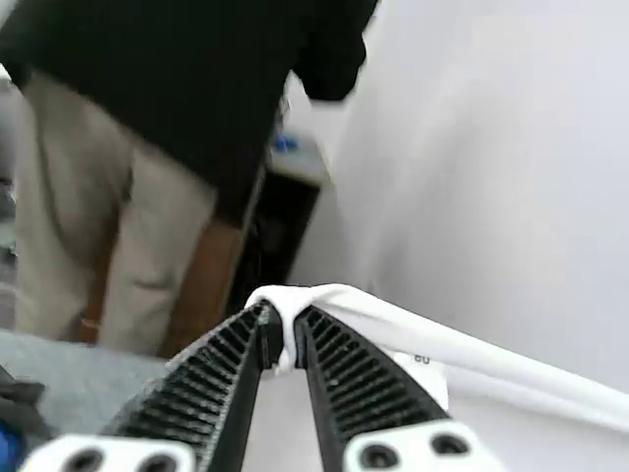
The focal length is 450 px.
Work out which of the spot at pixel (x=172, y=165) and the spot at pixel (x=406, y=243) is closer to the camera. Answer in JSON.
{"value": "spot at pixel (x=172, y=165)"}
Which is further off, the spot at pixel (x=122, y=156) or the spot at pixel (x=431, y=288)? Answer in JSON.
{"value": "spot at pixel (x=431, y=288)"}
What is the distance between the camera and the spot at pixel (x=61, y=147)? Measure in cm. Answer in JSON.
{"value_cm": 73.0}
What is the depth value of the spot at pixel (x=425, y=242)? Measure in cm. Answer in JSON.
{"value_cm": 109.7}
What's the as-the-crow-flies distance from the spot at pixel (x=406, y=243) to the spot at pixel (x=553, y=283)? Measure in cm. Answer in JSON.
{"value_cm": 42.6}
